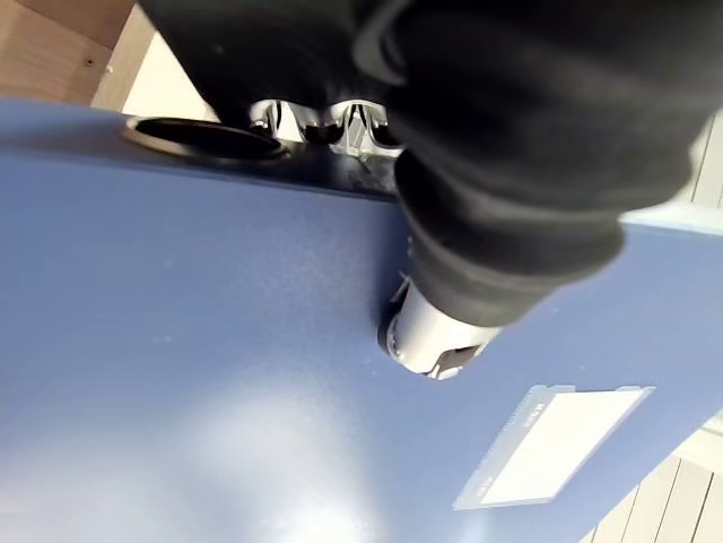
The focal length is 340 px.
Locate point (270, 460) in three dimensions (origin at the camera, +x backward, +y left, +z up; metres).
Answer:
(-0.130, 0.038, -0.068)

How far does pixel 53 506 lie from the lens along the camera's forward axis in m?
0.108

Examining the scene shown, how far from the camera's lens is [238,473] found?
130 millimetres

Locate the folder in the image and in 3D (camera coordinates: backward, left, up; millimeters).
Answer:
[227,396], at (-109, 46, -36)

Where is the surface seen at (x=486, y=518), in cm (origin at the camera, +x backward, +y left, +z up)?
(-19.5, -6.5, -13.4)

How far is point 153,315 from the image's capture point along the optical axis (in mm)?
89

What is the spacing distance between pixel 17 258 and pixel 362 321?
0.081 meters

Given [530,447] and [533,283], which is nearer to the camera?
[533,283]

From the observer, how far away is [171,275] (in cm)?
8.3

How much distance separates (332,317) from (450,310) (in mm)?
34

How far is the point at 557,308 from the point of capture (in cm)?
11.0

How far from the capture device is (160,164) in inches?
2.75

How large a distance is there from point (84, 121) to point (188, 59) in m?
0.042

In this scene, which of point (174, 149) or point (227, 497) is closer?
point (174, 149)

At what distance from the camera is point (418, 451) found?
0.489 ft

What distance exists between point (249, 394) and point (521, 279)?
8.9 cm

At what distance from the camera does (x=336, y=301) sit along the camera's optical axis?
9.3 centimetres
